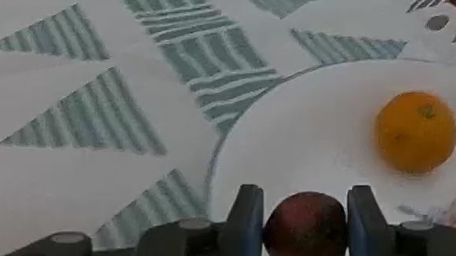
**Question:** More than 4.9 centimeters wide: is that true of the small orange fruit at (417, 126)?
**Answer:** no

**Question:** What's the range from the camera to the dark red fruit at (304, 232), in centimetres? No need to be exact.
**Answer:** 13

